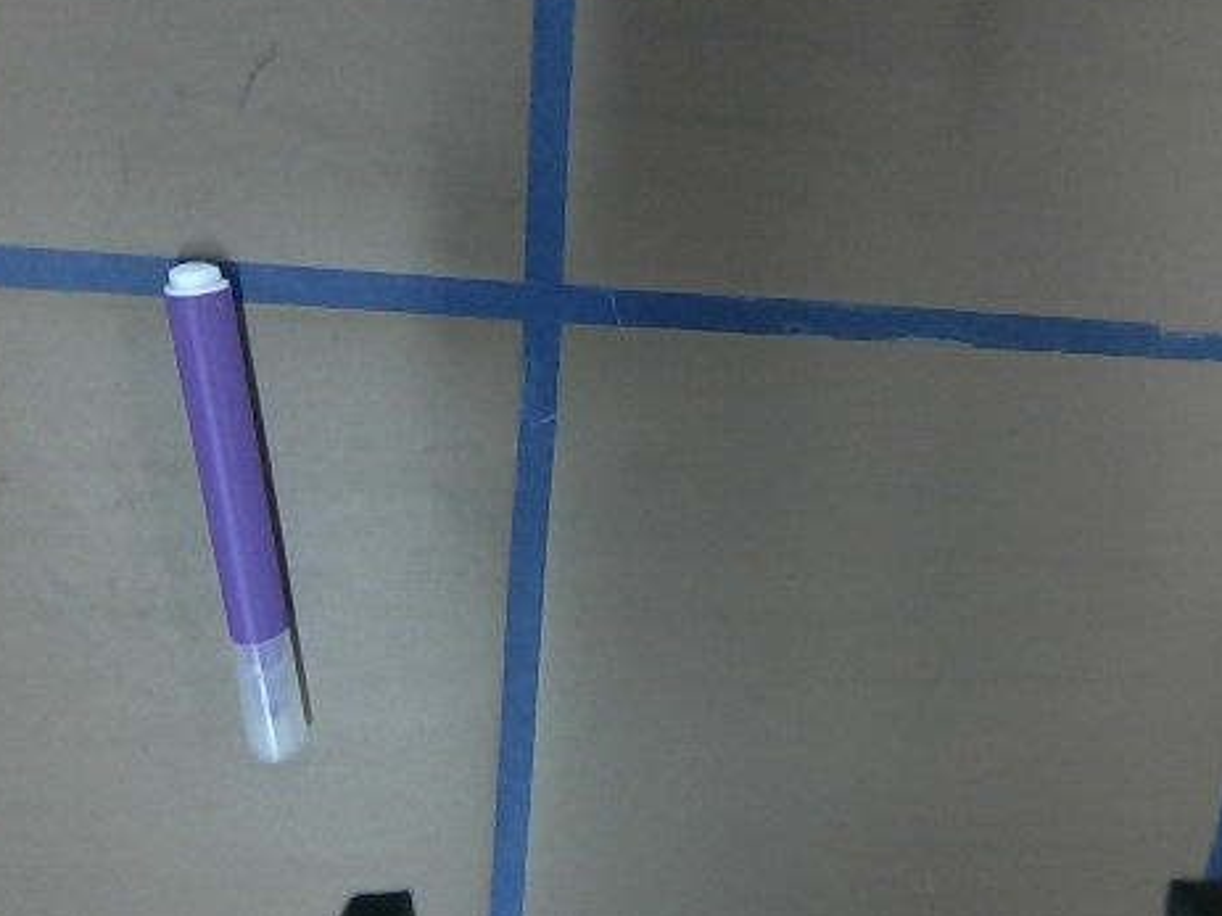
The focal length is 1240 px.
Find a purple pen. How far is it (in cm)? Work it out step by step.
Pixel: (196, 294)
Endpoints: (208, 516), (270, 504)
Size in pixels = sqrt((270 - 208)**2 + (516 - 504)**2) = 63 px
Physical size ~ 1.6 cm
Distance = focal length * physical size / size in pixels = 1240 * 1.6 / 63 = 31.5 cm
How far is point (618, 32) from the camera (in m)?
0.30
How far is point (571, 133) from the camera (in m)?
0.31
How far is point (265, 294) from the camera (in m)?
0.31
